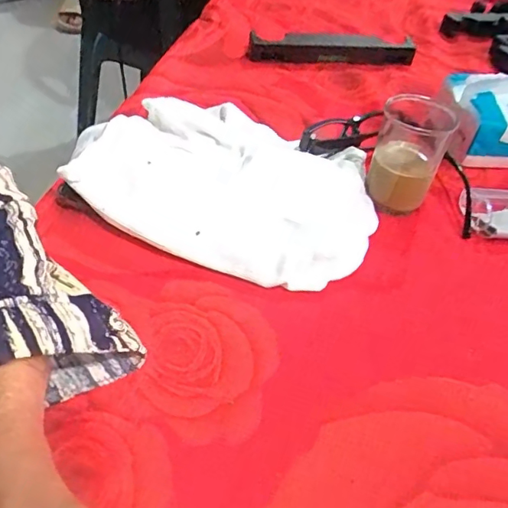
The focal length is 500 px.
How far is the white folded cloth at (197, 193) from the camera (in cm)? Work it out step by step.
Endpoints: (78, 137), (368, 245)
True span ≈ 24.0 cm
Span in pixels = sqrt((368 - 78)^2 + (245 - 137)^2) = 309 px
Distance = focal length * true span / span in pixels = 500 * 24.0 / 309 = 38.8 cm
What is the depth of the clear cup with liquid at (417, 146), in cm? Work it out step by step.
Endpoints: (429, 97), (378, 209)
True span ≈ 9.7 cm
Span in pixels = sqrt((429 - 378)^2 + (209 - 97)^2) = 123 px
Distance = focal length * true span / span in pixels = 500 * 9.7 / 123 = 39.4 cm
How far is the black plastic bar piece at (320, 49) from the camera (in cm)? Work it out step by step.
Endpoints: (248, 46), (415, 51)
True span ≈ 20.0 cm
Span in pixels = sqrt((415 - 248)^2 + (51 - 46)^2) = 167 px
Distance = focal length * true span / span in pixels = 500 * 20.0 / 167 = 59.9 cm
